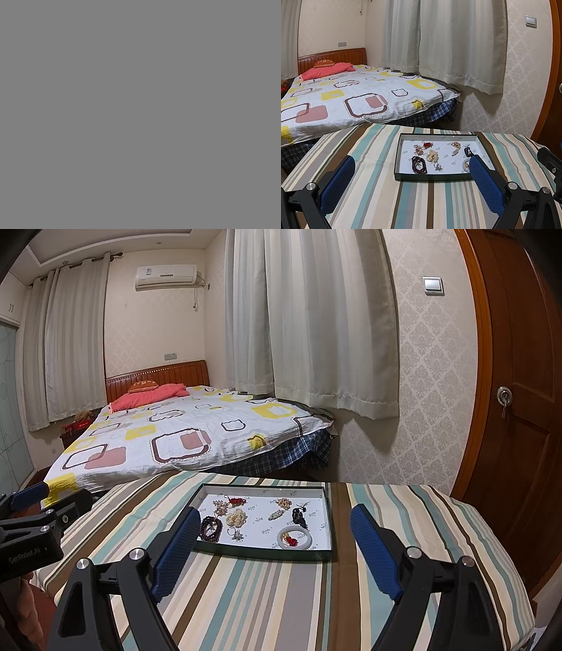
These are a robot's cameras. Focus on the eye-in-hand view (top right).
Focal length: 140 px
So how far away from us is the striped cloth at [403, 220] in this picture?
25.6 cm.

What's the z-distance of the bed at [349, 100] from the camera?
77.2 cm.

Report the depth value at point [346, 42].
211.2 cm.

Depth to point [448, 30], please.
94.4 cm.

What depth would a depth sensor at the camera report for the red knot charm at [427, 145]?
52.2 cm.

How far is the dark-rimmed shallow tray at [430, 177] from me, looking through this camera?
36.4 cm.

